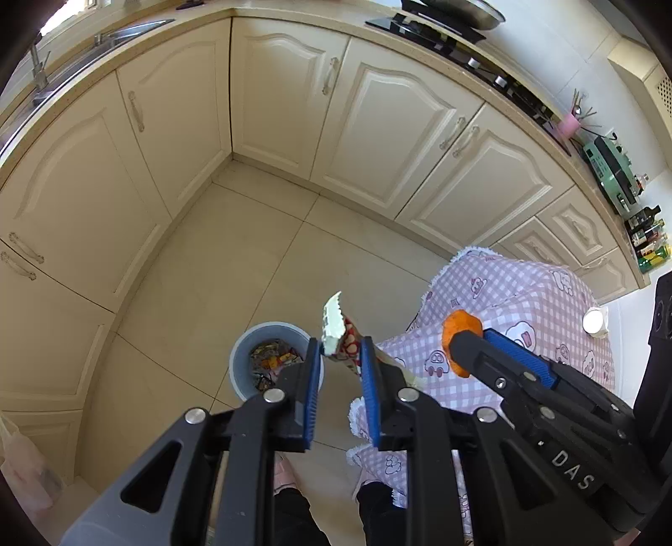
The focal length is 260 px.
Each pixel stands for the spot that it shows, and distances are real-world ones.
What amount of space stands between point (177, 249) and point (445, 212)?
1.090 m

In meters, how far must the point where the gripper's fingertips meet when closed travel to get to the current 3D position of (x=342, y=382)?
0.831

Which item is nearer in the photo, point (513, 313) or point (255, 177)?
point (513, 313)

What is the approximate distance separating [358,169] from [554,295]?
79.4 cm

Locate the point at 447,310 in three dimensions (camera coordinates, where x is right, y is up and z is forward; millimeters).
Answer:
(284, -78, 624)

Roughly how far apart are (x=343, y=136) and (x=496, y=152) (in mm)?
514

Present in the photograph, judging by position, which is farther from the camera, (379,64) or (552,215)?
(552,215)

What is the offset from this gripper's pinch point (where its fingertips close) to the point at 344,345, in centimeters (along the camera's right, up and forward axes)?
(0.3, 0.1, 0.2)

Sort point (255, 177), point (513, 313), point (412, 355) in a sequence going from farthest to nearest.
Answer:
1. point (255, 177)
2. point (412, 355)
3. point (513, 313)

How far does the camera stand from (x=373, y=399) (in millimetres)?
79

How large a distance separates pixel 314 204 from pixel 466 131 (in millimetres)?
727

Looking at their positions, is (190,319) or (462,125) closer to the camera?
(462,125)

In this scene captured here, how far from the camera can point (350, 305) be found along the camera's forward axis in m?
1.009

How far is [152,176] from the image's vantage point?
609 mm

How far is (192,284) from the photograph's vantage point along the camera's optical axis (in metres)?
0.879

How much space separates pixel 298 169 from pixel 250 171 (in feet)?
0.877

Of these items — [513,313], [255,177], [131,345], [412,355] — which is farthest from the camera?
[255,177]

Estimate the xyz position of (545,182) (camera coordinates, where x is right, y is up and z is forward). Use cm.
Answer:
(67.3, 31.9, 58.9)

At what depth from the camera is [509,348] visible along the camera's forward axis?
127mm

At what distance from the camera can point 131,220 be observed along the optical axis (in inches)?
23.79

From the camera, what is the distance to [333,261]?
41.68 inches

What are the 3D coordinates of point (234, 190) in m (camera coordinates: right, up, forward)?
(-0.473, 0.408, 1.061)

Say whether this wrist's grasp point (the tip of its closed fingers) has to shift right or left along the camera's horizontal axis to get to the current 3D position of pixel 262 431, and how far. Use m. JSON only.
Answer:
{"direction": "left", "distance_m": 0.021}

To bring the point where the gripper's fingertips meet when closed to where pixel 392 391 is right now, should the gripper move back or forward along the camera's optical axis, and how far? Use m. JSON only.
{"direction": "back", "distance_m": 0.048}

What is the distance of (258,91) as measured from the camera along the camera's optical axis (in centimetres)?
71.0

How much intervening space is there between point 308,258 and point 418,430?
99.2 centimetres

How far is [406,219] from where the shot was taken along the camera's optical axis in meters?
1.063
